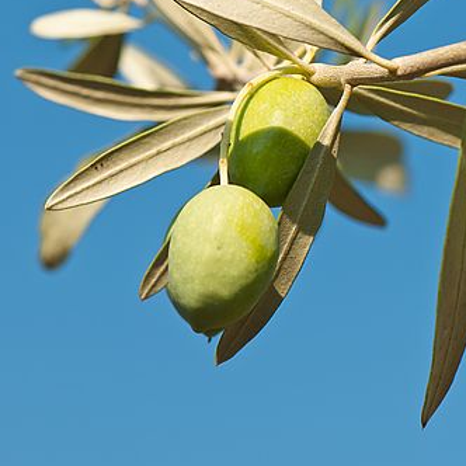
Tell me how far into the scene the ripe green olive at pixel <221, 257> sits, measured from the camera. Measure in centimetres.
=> 29.0
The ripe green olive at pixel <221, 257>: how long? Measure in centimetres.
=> 2.4
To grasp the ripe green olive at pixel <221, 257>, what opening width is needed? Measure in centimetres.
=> 1.7
